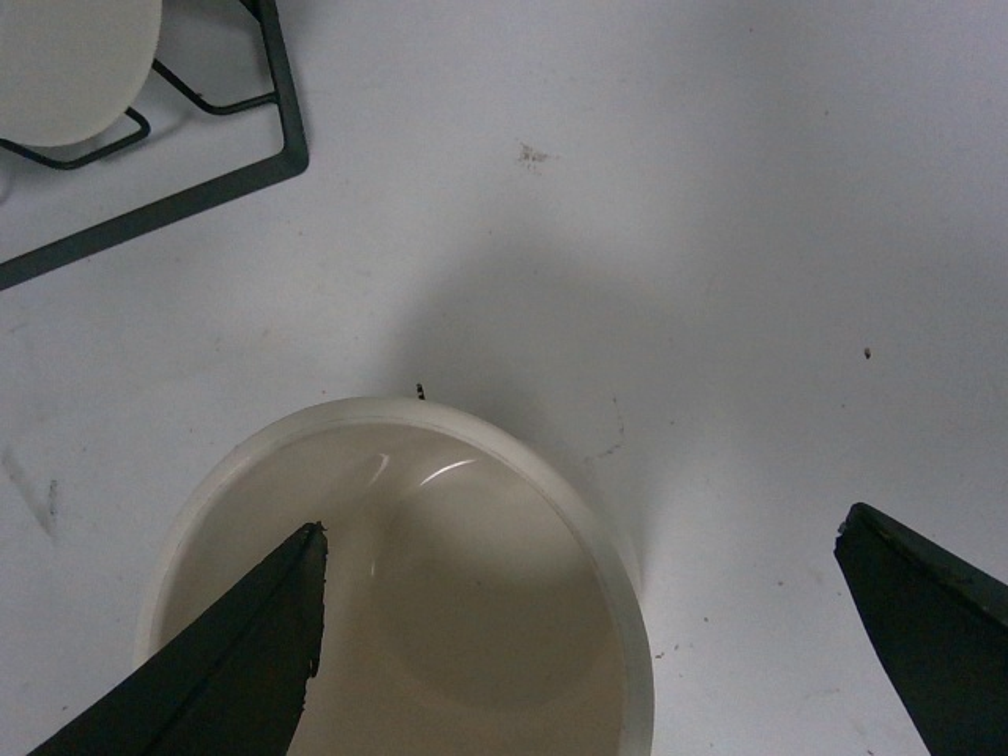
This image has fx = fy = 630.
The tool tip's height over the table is 8.5 cm.
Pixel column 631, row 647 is 8.0 cm above the table.
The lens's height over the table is 18.7 cm.
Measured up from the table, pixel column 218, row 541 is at 7.3 cm.
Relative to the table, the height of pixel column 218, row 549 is 7.2 cm.
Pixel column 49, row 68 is 8.0 cm above the table.
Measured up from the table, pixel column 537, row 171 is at 0.0 cm.
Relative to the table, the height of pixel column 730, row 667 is 0.0 cm.
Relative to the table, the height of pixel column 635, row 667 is 8.0 cm.
